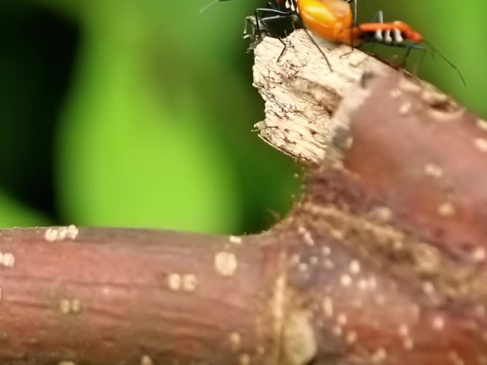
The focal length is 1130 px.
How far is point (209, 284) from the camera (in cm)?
14.4
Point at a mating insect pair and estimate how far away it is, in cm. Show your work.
Position in the image: (331, 21)
Opposite edges: (213, 1), (459, 71)
Span in pixels = √((459 − 213)² + (71 − 1)²) = 256 px
Actual span ≈ 3.9 cm
Depth = focal length × actual span / span in pixels = 1130 × 3.9 / 256 = 17.2 cm
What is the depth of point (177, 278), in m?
0.144
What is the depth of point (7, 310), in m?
0.148
